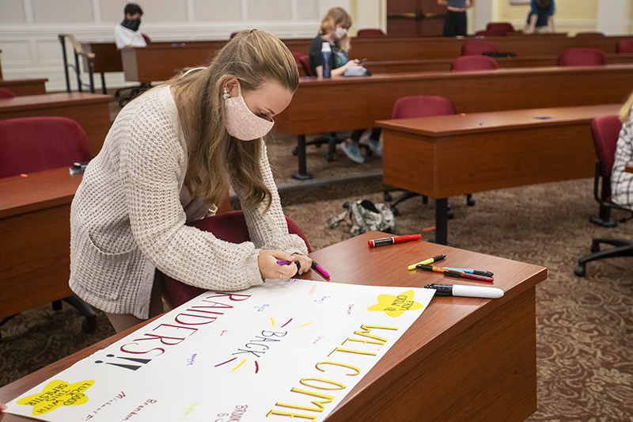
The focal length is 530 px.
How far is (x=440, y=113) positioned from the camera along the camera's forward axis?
3516mm

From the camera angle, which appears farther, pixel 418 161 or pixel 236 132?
pixel 418 161

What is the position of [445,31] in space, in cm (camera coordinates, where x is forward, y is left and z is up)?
(755, -184, 257)

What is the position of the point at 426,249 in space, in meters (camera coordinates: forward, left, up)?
(1.22, -0.26, -0.09)

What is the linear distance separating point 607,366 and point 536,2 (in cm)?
813

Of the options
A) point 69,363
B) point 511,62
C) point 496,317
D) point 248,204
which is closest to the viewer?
point 69,363

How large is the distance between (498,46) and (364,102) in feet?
12.4

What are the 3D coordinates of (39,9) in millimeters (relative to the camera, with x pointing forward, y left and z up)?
(8273, 4340, 3167)

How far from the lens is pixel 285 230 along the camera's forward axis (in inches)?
48.9

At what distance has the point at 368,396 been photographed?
2.38 ft

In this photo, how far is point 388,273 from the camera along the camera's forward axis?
1.11 m

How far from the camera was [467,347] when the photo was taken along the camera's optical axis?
3.11ft

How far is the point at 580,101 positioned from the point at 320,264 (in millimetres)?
4312

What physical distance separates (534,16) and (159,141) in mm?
9027

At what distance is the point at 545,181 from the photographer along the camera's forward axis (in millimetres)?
3191

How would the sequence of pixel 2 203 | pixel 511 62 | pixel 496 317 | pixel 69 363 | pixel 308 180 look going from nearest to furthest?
pixel 69 363, pixel 496 317, pixel 2 203, pixel 308 180, pixel 511 62

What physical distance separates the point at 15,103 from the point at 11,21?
6.37 metres

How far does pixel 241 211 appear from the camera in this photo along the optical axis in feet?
4.16

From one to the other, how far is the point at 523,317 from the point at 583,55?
6.29 metres

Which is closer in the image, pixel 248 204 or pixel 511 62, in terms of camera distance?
pixel 248 204

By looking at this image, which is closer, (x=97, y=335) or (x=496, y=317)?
(x=496, y=317)

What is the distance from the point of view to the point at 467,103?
4.39 meters

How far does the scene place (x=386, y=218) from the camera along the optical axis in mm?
3314
